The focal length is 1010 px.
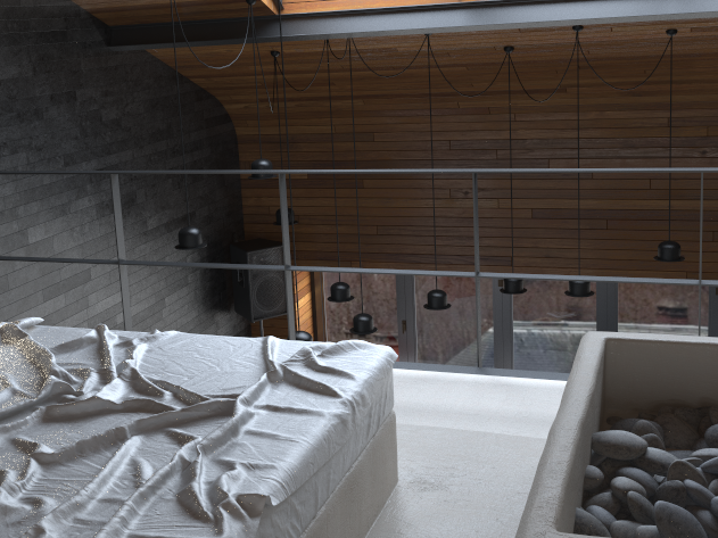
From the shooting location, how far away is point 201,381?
9.27ft

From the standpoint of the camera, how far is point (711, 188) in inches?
339

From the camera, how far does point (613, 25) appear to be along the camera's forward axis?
22.8ft

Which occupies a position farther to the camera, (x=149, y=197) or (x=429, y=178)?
(x=429, y=178)

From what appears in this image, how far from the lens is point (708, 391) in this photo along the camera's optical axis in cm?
317

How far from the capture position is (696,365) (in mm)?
3158

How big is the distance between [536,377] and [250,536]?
2.71 meters

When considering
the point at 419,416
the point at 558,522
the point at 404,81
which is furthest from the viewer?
the point at 404,81

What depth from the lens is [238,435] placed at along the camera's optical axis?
8.00 ft

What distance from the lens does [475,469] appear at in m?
3.20

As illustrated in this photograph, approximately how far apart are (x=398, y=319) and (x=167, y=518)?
27.0 feet

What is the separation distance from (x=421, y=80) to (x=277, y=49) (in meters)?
1.32

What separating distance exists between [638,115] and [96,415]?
6.89m

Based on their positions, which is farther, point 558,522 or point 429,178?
point 429,178

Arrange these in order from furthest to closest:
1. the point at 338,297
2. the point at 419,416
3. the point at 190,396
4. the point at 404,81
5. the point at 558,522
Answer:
the point at 404,81 > the point at 338,297 > the point at 419,416 > the point at 190,396 > the point at 558,522

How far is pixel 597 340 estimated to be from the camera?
10.5ft

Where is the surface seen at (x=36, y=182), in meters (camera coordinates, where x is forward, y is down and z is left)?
(6.70, -0.59, 2.19)

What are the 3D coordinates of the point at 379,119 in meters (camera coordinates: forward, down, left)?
(9.23, -1.37, -0.19)

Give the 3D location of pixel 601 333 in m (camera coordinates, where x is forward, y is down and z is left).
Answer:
(3.26, 0.20, -0.76)

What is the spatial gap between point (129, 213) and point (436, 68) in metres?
2.72

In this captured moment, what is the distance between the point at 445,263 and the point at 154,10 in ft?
12.3

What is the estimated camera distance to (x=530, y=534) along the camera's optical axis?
206 centimetres
